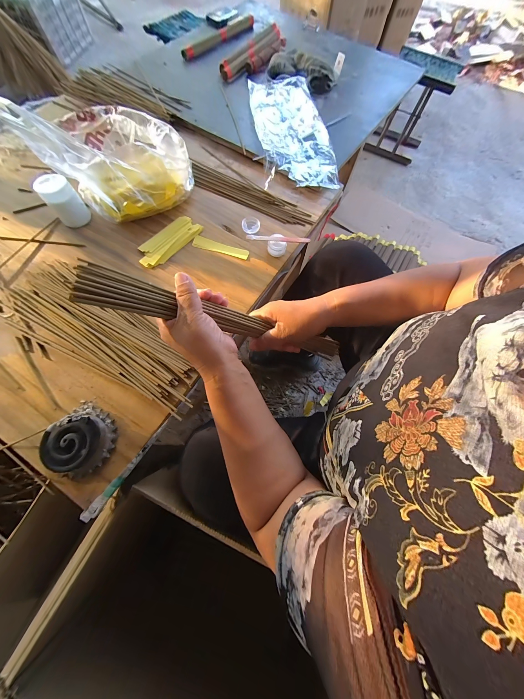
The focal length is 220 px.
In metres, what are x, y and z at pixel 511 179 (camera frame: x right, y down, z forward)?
(1.324, -0.901, 1.180)

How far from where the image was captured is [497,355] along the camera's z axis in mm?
136

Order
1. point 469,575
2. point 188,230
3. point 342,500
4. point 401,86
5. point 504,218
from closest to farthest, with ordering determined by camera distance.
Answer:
1. point 469,575
2. point 342,500
3. point 188,230
4. point 401,86
5. point 504,218

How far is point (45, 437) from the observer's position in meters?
0.28

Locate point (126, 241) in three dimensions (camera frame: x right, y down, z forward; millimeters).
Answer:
(-268, -213, 438)

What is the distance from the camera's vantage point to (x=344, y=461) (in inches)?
8.13

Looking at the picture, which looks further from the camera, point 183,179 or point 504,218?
point 504,218

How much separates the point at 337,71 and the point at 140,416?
99.3 centimetres

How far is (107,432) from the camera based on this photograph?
308 millimetres

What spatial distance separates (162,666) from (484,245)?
1644mm

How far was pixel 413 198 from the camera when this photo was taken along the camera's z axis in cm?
110.9

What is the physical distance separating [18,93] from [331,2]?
165.5 centimetres

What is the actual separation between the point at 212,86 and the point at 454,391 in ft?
2.97

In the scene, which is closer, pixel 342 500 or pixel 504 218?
pixel 342 500

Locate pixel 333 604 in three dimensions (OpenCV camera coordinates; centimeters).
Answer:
(4.5, 15.9, 13.8)

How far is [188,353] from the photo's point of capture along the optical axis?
0.757 ft

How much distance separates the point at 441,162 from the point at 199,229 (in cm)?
154.6

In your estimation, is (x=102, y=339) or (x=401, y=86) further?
(x=401, y=86)

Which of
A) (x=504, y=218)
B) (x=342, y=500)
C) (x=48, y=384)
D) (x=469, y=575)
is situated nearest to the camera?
(x=469, y=575)

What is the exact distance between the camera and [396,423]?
17.9cm

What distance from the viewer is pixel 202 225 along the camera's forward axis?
461 millimetres

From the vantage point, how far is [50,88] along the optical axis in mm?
1259

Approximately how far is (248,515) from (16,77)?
2258 millimetres
